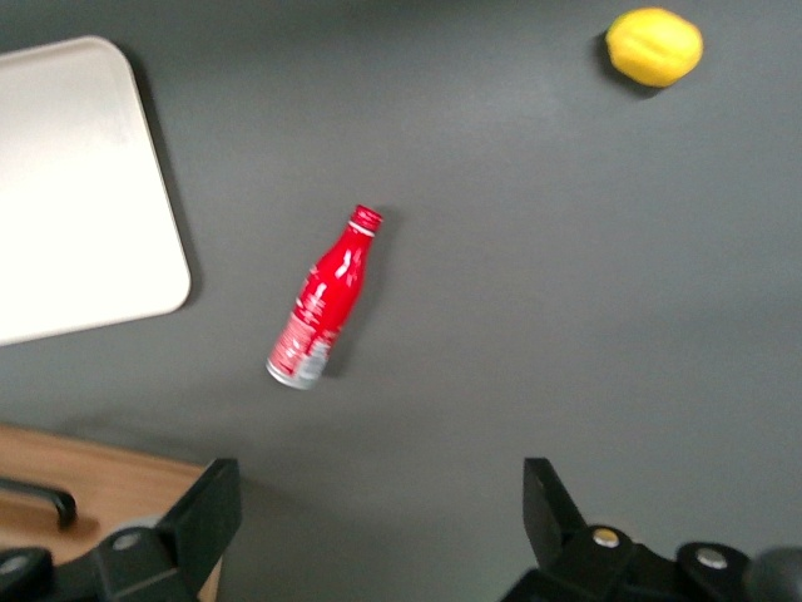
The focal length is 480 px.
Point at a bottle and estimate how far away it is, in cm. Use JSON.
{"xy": [323, 301], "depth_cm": 45.4}
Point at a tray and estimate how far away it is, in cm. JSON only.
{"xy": [75, 188], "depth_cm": 48.5}
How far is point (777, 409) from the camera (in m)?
0.515
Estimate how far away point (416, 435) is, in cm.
53.0
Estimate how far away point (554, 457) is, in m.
0.532
